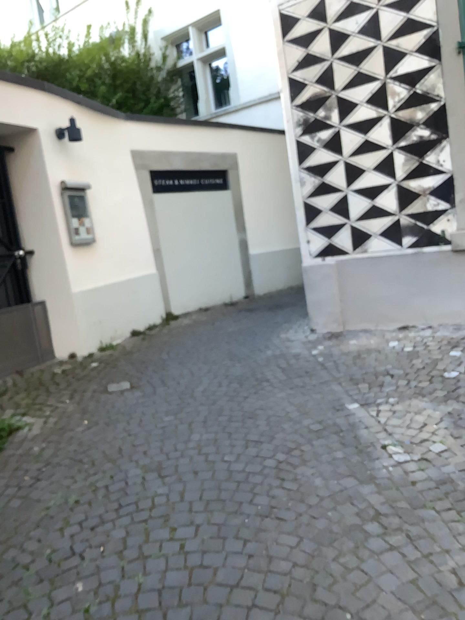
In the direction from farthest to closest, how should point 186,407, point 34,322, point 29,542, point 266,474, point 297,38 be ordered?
point 34,322, point 297,38, point 186,407, point 266,474, point 29,542

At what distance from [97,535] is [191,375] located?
203 centimetres

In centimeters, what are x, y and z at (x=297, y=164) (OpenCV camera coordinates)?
(60, -125, 472)

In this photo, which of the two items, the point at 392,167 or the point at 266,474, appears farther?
the point at 392,167

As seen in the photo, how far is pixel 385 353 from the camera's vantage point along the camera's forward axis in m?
3.94

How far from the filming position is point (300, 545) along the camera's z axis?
1.96m

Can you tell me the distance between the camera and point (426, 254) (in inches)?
165

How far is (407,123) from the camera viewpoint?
160 inches

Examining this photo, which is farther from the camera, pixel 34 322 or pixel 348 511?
pixel 34 322

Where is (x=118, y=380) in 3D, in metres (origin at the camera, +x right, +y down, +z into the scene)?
(-0.89, 0.61, 4.13)

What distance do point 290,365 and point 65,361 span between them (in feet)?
6.97

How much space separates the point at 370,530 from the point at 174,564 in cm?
75

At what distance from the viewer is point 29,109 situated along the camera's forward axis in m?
4.72

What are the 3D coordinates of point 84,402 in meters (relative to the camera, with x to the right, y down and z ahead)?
(-1.04, 0.70, 3.71)

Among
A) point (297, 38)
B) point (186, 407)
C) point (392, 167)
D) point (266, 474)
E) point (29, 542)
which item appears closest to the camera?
point (29, 542)

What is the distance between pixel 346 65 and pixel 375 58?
244 millimetres

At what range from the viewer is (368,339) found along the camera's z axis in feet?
14.3

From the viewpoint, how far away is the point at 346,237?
4.59 meters

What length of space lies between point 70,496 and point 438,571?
160 centimetres

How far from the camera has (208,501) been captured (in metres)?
2.29

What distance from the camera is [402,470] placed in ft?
7.88

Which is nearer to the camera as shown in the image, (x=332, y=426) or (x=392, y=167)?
(x=332, y=426)

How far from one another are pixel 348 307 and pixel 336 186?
42.2 inches
